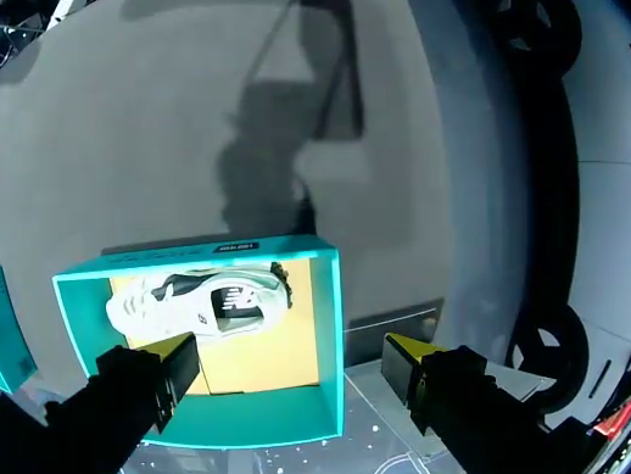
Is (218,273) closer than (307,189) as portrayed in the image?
Yes

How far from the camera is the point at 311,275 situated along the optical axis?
398 millimetres

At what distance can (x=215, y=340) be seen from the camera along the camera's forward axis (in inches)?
11.38

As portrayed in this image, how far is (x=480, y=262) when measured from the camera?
111.7 centimetres

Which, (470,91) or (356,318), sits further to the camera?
(470,91)

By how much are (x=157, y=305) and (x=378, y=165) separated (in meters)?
0.394

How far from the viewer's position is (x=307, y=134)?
380 millimetres

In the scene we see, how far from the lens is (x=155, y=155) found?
0.334 meters

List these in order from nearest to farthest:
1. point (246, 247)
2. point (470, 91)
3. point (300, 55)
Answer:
point (246, 247)
point (300, 55)
point (470, 91)

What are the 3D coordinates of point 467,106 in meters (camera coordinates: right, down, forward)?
(0.767, -0.657, 1.011)

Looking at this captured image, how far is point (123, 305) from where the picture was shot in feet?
0.944

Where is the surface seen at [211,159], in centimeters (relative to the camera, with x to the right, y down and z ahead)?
(-15.6, -11.9, 35.5)

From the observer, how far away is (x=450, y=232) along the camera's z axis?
18.26 inches

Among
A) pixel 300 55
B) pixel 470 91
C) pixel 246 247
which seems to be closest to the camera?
pixel 246 247

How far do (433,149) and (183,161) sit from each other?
43.1 centimetres

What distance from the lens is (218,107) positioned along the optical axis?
34.5 centimetres

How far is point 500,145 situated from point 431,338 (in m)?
1.200

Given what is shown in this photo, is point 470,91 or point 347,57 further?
point 470,91

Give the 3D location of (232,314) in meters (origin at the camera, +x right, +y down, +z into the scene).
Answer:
(-0.117, 0.109, 0.338)

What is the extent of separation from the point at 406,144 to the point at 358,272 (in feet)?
0.785

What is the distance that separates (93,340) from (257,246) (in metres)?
0.305

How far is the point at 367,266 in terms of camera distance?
43.0 cm

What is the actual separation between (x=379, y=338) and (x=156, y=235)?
43.5 centimetres
